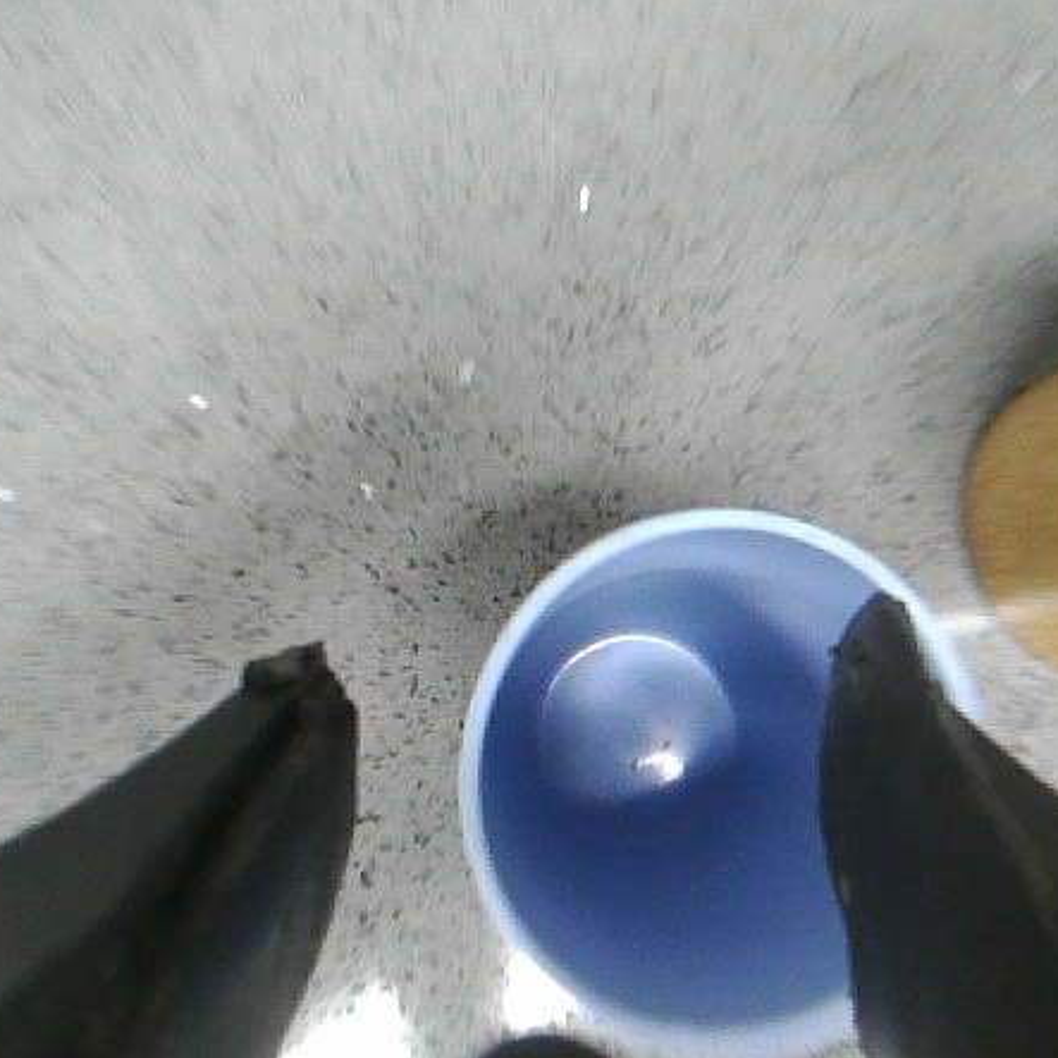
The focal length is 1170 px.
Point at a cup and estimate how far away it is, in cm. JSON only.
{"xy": [648, 705], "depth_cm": 24.6}
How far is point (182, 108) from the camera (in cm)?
28.5
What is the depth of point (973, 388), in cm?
29.6
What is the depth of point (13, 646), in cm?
26.1
